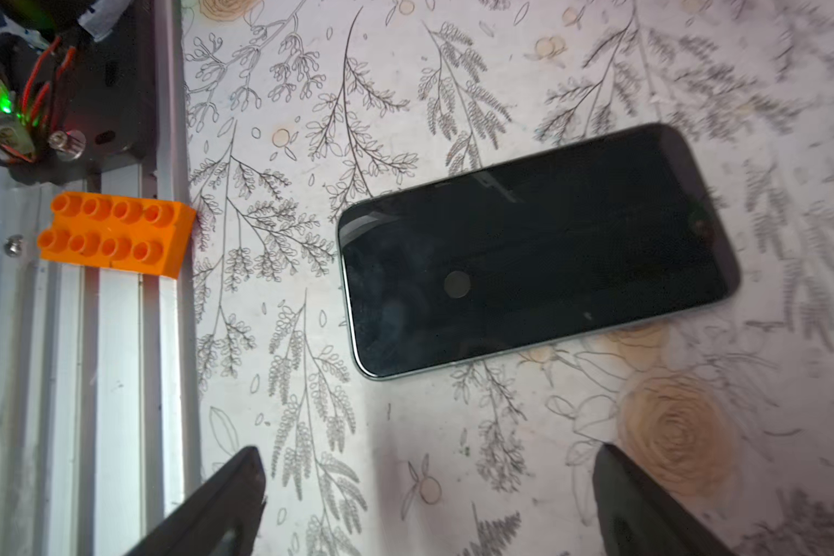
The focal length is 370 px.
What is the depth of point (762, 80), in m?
0.158
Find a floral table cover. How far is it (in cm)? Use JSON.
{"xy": [388, 64], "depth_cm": 18.3}
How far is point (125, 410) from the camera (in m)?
0.156
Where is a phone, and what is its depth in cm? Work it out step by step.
Position in the image: (566, 242)
Edges: (345, 295), (713, 205)
Size in the image = √((713 - 345)² + (295 - 205)²) = 379 px
Physical size ≈ 15.2 cm
Depth = focal length × physical size / size in the image = 370 × 15.2 / 379 = 14.8 cm
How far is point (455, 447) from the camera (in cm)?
13.8
